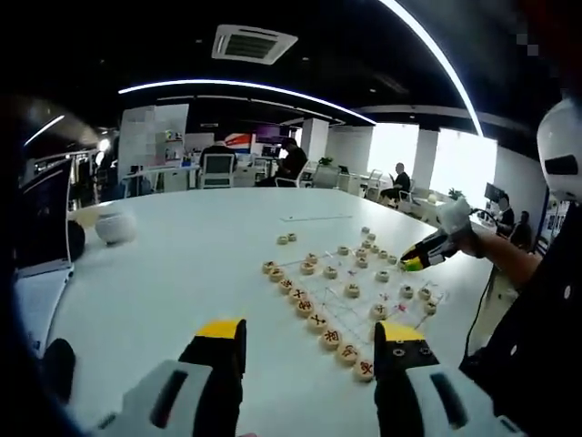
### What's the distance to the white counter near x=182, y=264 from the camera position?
1.0 ft

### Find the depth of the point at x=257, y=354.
0.6 ft

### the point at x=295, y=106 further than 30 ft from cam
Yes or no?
no

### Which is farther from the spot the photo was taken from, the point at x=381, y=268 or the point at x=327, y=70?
the point at x=327, y=70

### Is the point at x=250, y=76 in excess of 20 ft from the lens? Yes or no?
no

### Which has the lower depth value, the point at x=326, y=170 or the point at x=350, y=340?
the point at x=350, y=340

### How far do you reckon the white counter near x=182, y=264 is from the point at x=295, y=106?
18.7 ft

